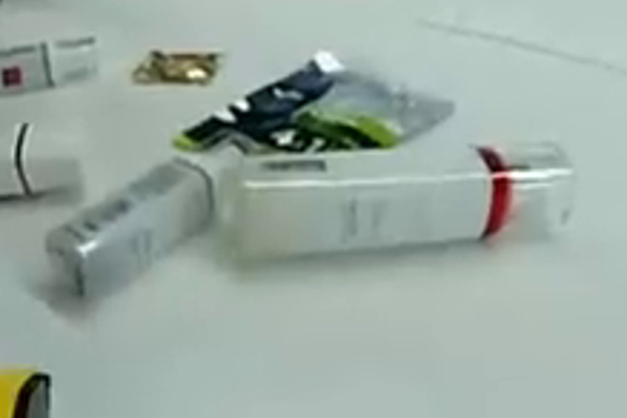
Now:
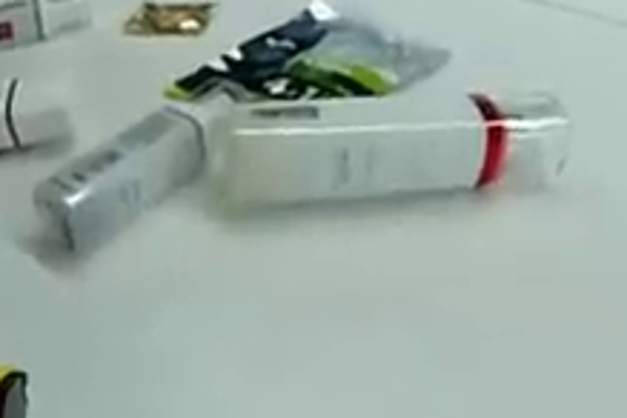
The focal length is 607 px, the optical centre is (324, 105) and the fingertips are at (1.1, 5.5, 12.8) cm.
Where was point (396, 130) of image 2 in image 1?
[403, 182]
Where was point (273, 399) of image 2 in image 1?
out of view
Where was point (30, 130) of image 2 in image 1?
[40, 177]
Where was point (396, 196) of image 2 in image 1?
[403, 248]
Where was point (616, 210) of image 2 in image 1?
[620, 257]
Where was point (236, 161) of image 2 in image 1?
[245, 213]
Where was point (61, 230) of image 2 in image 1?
[73, 277]
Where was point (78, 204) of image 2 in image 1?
[90, 253]
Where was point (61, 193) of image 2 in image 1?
[74, 241]
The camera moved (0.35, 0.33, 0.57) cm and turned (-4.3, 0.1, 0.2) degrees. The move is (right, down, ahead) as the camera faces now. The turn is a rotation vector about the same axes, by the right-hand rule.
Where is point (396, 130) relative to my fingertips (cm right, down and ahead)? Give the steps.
Match in image 1: (403, 182)
Lens distortion: small
Without the rotation = (403, 182) rotated by (4.3, -0.1, -0.2) degrees = (402, 136)
Parallax in x = 402 - 396 = 6 px, too small to triangulate
Estimated depth ≈ 26.8 cm
Right of the camera = (x - centre x) × depth / focal length = (396 - 324) × 26.8 / 607 = 3.2 cm
Down from the camera = (y - centre y) × depth / focal length = (130 - 105) × 26.8 / 607 = 1.1 cm
Offset = (right, down, depth) - fingertips = (3.2, 1.1, 26.8) - (1.1, 5.5, 12.8) = (2.1, -4.4, 14.0) cm
Is that point where the fingertips would close? no
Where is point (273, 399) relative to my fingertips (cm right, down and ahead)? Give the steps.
Match in image 1: out of view, so can't triangulate
Estimated depth ≈ 18.9 cm
Right of the camera ≈ -1.7 cm
Down from the camera ≈ 10.0 cm
Offset = (right, down, depth) - fingertips = (-1.7, 10.0, 18.9) - (1.1, 5.5, 12.8) = (-2.8, 4.5, 6.1) cm
Is that point where the fingertips would close? no
